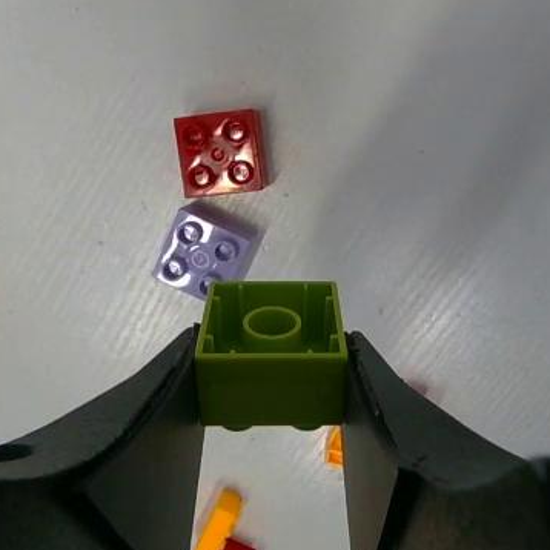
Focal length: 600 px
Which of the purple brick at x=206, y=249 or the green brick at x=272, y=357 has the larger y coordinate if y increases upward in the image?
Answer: the purple brick
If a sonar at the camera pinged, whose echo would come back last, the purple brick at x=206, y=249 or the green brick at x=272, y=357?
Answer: the purple brick
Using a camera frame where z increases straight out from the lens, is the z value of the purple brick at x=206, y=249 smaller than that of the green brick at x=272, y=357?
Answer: no
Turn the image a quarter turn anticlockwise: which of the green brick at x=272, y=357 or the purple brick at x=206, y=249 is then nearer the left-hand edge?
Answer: the purple brick
